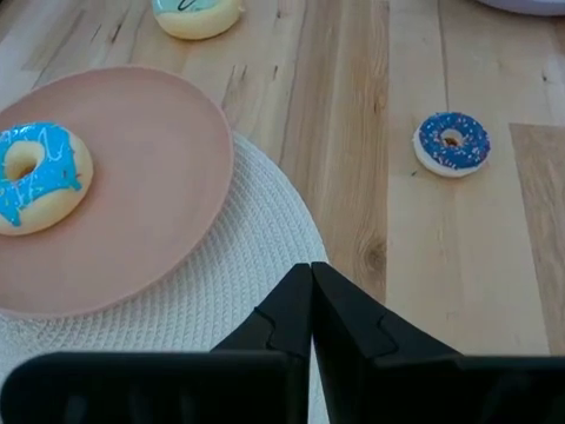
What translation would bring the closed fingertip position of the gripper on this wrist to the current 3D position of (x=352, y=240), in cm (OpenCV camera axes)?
(3.5, -0.2, 13.2)

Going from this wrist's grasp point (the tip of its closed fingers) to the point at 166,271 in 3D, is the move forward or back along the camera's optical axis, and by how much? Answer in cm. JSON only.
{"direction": "forward", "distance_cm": 10.3}

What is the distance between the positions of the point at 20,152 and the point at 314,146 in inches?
7.80

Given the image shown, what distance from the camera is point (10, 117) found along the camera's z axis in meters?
0.274

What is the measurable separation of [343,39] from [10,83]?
0.976 feet

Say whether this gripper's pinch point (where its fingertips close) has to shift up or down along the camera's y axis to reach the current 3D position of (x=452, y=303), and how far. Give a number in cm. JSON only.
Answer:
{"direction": "down", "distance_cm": 3.2}

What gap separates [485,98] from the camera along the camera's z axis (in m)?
0.295

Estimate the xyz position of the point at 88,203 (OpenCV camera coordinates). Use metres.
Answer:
(-0.131, -0.006, 0.255)

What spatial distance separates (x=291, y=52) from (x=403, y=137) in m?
0.128

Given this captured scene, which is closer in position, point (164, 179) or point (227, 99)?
point (164, 179)

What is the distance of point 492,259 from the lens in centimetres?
23.0

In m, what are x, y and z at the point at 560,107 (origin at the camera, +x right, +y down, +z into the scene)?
(0.208, -0.078, 0.286)

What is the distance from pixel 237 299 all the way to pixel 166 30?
0.839 feet

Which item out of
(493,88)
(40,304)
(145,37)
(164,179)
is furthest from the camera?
(145,37)

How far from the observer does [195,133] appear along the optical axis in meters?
0.274

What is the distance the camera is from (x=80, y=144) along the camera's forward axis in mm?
253

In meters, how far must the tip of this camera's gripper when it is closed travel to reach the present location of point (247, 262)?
0.130

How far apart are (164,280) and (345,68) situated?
0.222 metres

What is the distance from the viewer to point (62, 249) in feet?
0.778

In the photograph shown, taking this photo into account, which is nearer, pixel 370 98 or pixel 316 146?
pixel 316 146

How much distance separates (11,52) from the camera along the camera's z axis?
0.355 m

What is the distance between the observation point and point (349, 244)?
24.0cm

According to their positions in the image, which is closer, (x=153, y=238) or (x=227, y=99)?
(x=153, y=238)

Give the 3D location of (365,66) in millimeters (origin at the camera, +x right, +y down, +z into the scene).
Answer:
(69, -121, 319)

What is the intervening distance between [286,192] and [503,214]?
5.52 inches

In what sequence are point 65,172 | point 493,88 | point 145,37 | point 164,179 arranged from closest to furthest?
point 65,172 < point 164,179 < point 493,88 < point 145,37

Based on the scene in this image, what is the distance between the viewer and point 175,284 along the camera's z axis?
0.230 metres
